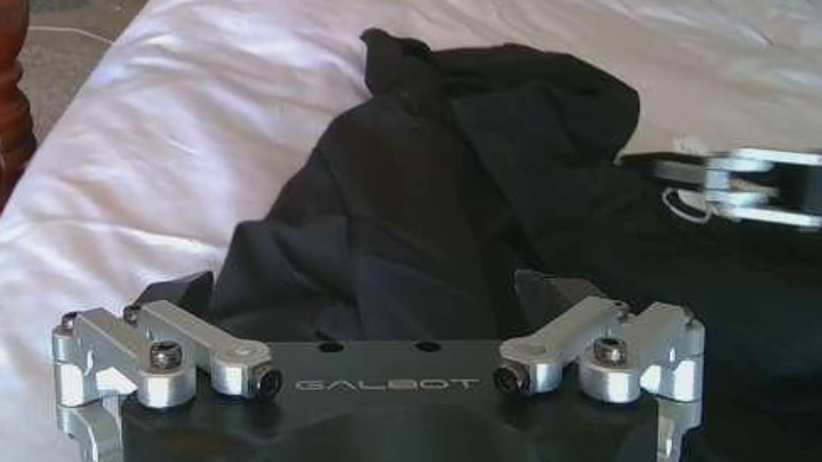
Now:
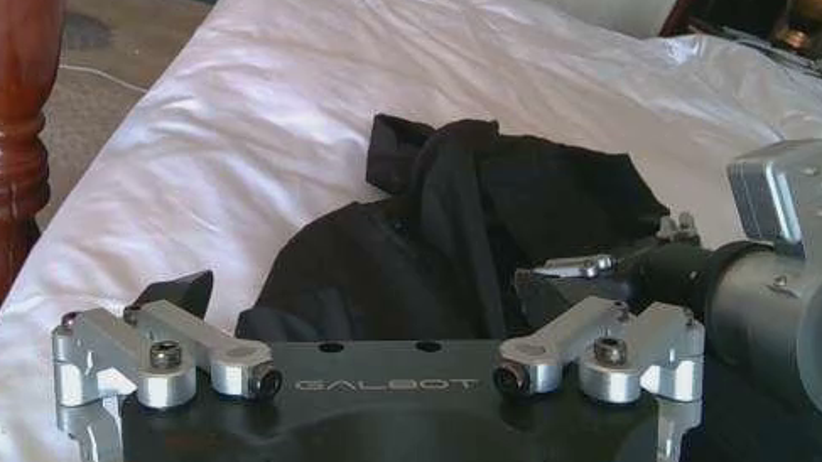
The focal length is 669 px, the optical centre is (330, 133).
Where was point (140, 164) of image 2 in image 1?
[117, 98]
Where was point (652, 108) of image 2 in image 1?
[635, 17]
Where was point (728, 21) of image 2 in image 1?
out of view
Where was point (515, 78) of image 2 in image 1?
out of view
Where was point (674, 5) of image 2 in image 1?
out of view
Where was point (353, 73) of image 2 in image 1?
out of view
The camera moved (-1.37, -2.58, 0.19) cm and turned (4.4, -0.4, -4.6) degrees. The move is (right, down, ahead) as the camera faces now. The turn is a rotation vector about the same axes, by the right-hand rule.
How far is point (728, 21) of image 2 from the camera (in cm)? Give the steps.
Same point in image 1: out of view, so can't triangulate
Depth by eye ≈ 355.2 cm
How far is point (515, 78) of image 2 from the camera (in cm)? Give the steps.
Same point in image 1: out of view, so can't triangulate
Depth by eye ≈ 103.0 cm
